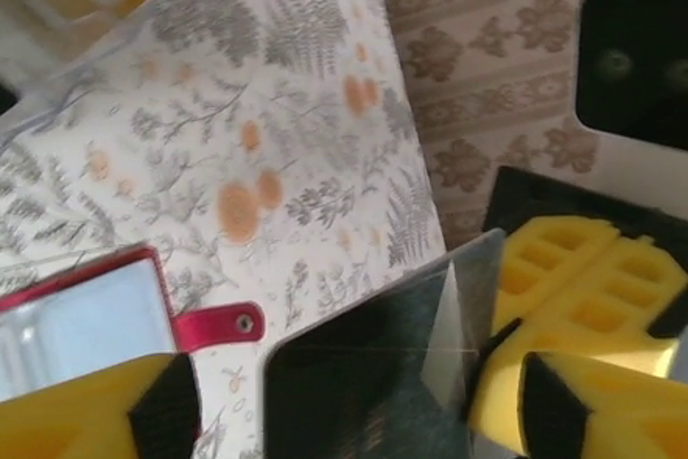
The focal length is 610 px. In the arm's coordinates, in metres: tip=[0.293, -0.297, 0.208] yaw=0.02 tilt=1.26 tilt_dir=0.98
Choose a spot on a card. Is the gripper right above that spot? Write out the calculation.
Card: at (366, 414)
Where the gripper would land: (359, 379)
Error right in the picture ≈ 0.002 m
Error up in the picture ≈ -0.005 m
Picture right, in the arm's axes = (cos(yaw), sin(yaw)) = (cos(0.02), sin(0.02)) = (1.000, 0.020)
Picture up, in the arm's axes = (-sin(yaw), cos(yaw)) = (-0.020, 1.000)
Move = error right × picture right + error up × picture up = 0.002 × (1.000, 0.020) + (-0.005) × (-0.020, 1.000) = (0.002, -0.005) m
Goal = tip + move = (0.293, -0.297) + (0.002, -0.005) = (0.295, -0.302) m
Distance to move = √(0.002² + (-0.005)²) = 0.005 m
Lined up (within 0.02 m)? 0.005 < 0.02, so yes
